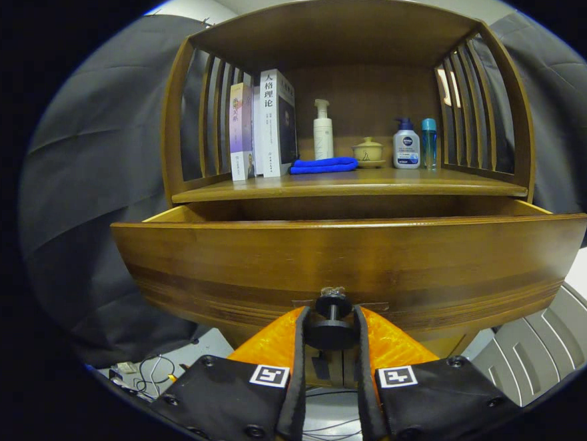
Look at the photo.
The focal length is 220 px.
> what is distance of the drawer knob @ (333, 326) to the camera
11.0 centimetres
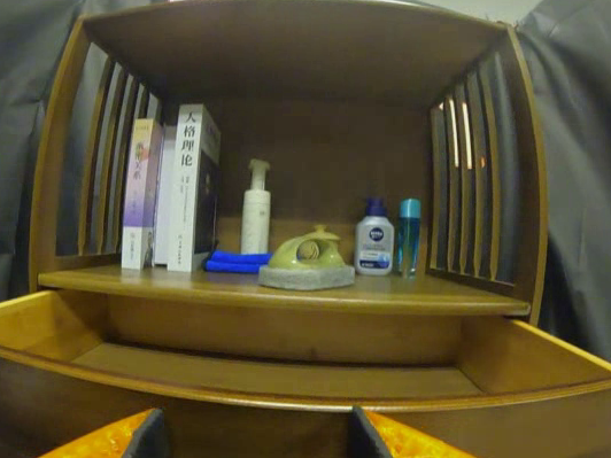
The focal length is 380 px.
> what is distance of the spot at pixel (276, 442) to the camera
13.1 centimetres
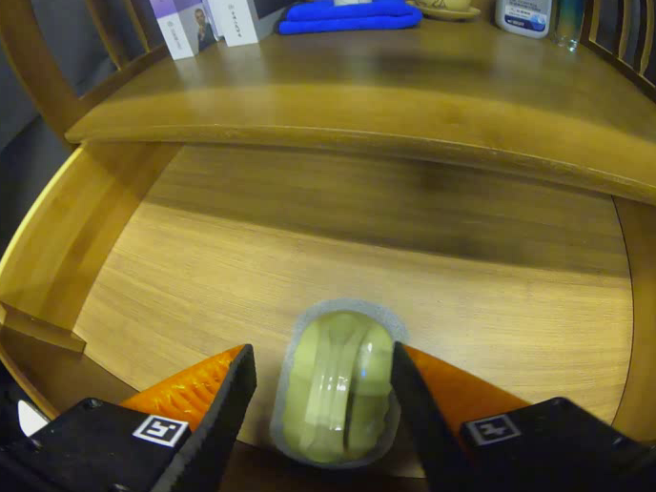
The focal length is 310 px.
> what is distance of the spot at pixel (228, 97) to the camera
16.5 centimetres
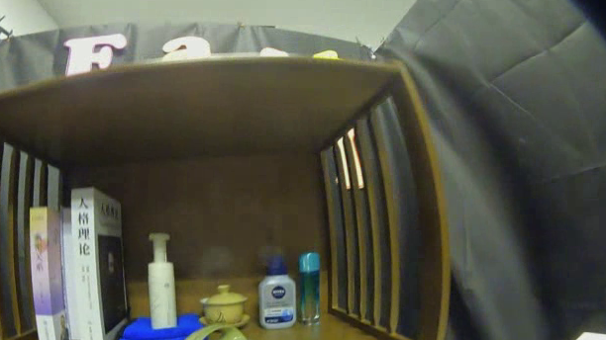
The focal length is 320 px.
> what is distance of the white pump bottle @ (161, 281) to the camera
43.2 centimetres
